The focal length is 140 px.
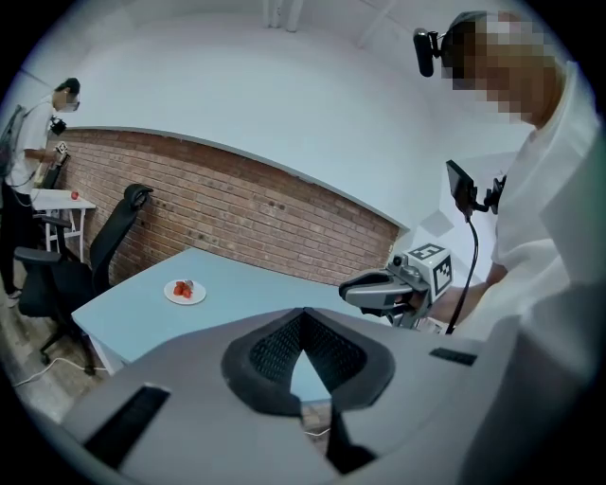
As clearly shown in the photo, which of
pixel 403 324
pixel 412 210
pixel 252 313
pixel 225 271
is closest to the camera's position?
pixel 403 324

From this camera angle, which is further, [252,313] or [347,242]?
[347,242]

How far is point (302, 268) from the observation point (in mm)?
1023

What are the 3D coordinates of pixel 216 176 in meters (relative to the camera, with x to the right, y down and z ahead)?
(-0.559, -0.404, 0.792)

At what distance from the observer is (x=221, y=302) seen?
472 mm

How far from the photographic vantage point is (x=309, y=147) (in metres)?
0.773

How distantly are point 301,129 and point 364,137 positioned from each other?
0.445 metres

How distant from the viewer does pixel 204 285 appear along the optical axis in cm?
52.1

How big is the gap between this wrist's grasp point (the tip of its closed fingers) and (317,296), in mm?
780

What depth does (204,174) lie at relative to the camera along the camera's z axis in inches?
30.35

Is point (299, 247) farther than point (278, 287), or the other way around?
point (299, 247)

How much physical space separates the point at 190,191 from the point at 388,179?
4.528ft

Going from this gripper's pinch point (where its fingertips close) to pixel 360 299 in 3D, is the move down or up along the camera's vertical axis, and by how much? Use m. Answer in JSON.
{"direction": "down", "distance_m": 0.032}

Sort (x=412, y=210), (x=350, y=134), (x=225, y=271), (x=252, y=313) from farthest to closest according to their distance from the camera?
(x=412, y=210), (x=350, y=134), (x=225, y=271), (x=252, y=313)

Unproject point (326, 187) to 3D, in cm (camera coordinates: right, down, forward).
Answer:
(14.6, -33.9, 88.5)

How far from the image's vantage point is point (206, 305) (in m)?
0.422

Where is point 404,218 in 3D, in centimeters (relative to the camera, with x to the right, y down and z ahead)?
(82.5, -17.2, 101.8)

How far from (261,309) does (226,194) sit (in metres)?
0.716

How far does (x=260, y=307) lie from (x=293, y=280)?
411 mm

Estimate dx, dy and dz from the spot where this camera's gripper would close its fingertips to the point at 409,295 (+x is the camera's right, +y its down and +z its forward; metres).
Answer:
(0.158, 0.034, 0.076)

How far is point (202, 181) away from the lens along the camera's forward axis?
2.536 ft

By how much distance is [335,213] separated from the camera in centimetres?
102.3

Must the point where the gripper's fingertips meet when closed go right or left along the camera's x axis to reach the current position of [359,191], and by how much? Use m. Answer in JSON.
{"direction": "right", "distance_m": 0.365}

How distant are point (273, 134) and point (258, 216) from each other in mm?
507

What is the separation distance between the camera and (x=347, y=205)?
1034mm

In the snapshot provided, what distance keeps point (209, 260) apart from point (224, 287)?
0.942 ft

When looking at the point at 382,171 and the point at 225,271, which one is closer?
the point at 225,271
